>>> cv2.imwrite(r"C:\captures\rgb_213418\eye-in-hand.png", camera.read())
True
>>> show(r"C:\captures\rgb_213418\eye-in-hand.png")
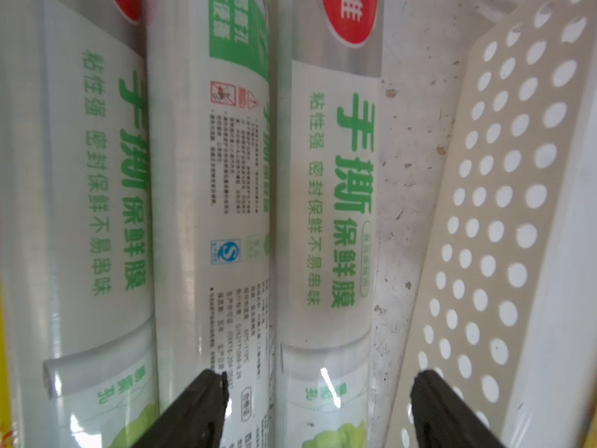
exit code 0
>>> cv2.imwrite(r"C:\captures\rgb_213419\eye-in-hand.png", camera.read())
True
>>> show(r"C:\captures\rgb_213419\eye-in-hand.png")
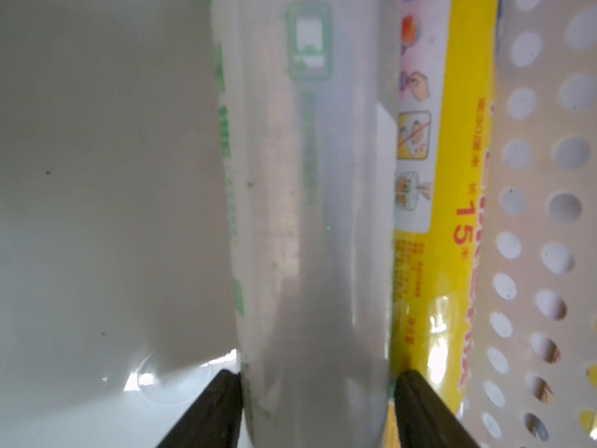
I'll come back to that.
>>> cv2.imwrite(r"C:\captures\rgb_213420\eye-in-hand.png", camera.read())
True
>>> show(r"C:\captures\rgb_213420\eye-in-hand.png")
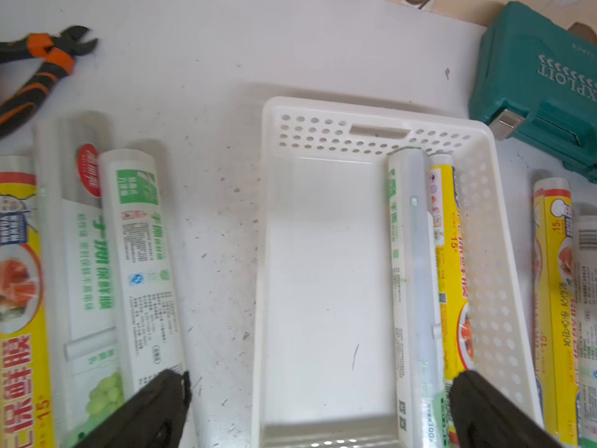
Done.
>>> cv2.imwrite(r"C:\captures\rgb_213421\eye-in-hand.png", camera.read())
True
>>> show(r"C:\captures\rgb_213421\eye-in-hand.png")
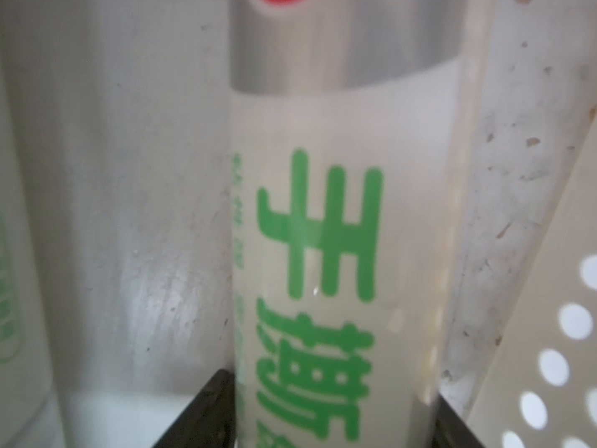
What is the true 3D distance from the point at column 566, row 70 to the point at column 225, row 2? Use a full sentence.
In the real scene, the point at column 566, row 70 and the point at column 225, row 2 are separated by 3.9 inches, point to point.
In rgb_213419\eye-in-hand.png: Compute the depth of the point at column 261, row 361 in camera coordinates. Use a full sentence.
The camera sees the point at column 261, row 361 at a depth of 2.8 inches.
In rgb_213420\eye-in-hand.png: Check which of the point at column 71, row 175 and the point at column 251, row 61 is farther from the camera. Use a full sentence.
Between the point at column 251, row 61 and the point at column 71, row 175, the one that lies farther from the camera is the point at column 251, row 61.
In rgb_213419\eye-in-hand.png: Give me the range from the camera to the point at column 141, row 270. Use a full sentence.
The z-distance from the camera to the point at column 141, row 270 is 3.8 inches.
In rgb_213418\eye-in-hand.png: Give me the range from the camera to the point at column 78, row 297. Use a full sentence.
The point at column 78, row 297 is at a depth of 4.2 inches.
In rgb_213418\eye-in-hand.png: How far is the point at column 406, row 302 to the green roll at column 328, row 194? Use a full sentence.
The straight-line distance between the point at column 406, row 302 and the green roll at column 328, row 194 is 4.0 inches.
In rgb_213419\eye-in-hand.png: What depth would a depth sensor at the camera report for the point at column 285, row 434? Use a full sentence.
The depth at the point at column 285, row 434 is 2.9 inches.
